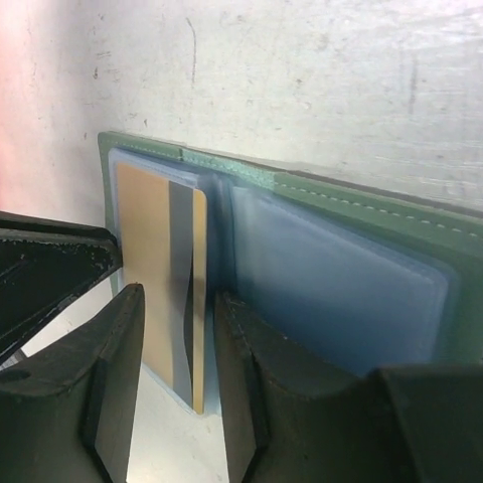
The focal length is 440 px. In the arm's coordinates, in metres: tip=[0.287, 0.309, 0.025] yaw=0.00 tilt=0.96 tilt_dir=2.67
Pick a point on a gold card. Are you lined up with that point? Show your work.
Gold card: at (162, 206)
Spot straight below the gripper: (191, 288)
Offset right in the image ~ -0.018 m
Offset up in the image ~ 0.024 m
Image right, in the arm's axes = (cos(yaw), sin(yaw)) = (cos(0.00), sin(0.00)) = (1.000, 0.000)
Image up, in the arm's axes = (-sin(yaw), cos(yaw)) = (0.000, 1.000)
Move = offset right * image right + offset up * image up = -0.018 * (1.000, 0.000) + 0.024 * (0.000, 1.000) = (-0.018, 0.024) m
Goal = tip + move = (0.287, 0.309) + (-0.018, 0.024) = (0.269, 0.333) m
Distance to move = sqrt((-0.018)**2 + 0.024**2) = 0.030 m
Lined up (within 0.02 m)? 0.030 >= 0.02, so no
